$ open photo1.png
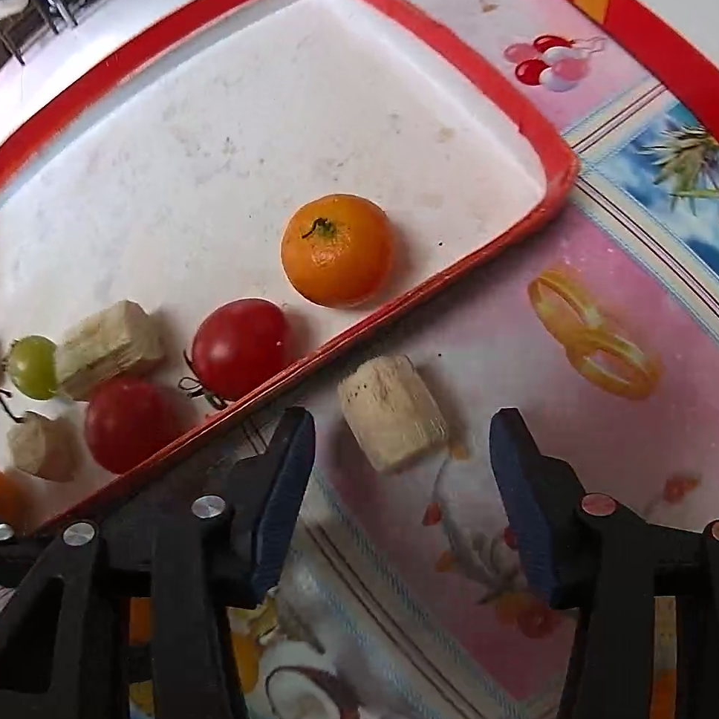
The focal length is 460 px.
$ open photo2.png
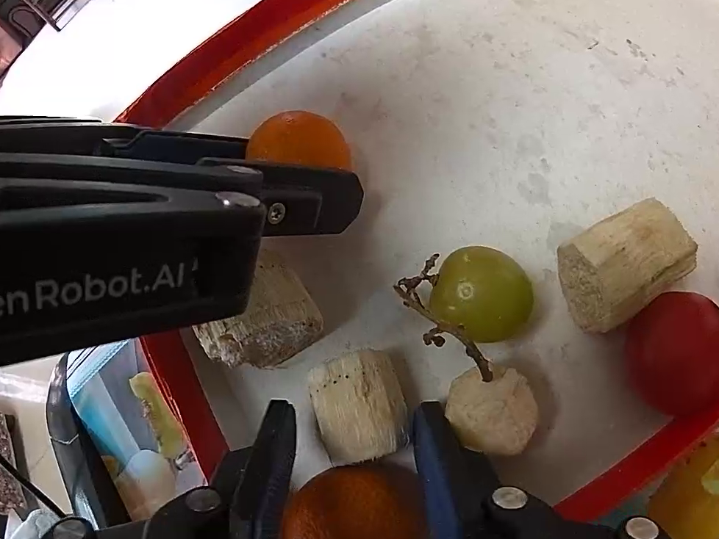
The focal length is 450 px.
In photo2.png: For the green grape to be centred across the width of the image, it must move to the left.
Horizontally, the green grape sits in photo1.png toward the left.
